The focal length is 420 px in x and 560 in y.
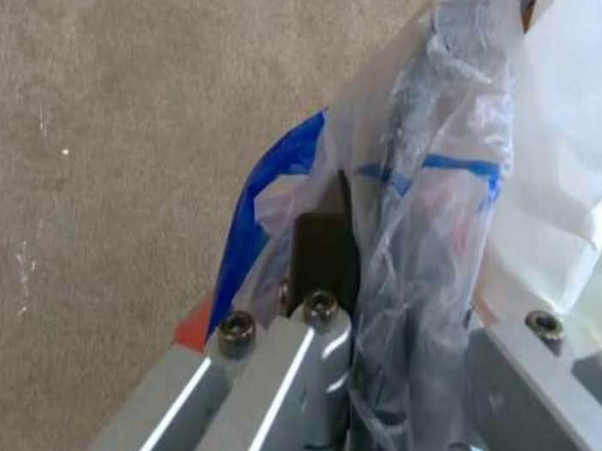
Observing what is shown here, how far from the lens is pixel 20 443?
0.372 m

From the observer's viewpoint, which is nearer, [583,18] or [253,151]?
[583,18]

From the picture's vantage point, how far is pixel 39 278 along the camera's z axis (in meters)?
0.400

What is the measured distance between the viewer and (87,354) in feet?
1.338

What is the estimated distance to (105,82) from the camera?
460 millimetres

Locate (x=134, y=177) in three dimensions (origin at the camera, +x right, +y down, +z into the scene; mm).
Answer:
(-178, -39, 457)

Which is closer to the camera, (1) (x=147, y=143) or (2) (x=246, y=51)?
(1) (x=147, y=143)

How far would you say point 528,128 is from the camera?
4.50 inches

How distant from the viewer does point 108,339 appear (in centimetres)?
41.8

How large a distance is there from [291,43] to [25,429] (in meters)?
0.457

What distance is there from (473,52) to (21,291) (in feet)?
1.379

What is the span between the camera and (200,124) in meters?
0.505

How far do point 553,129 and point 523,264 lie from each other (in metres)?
0.035

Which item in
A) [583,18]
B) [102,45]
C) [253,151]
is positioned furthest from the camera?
[253,151]

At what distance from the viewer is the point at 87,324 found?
41.2 cm

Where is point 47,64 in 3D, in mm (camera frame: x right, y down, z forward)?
(-258, -124, 435)
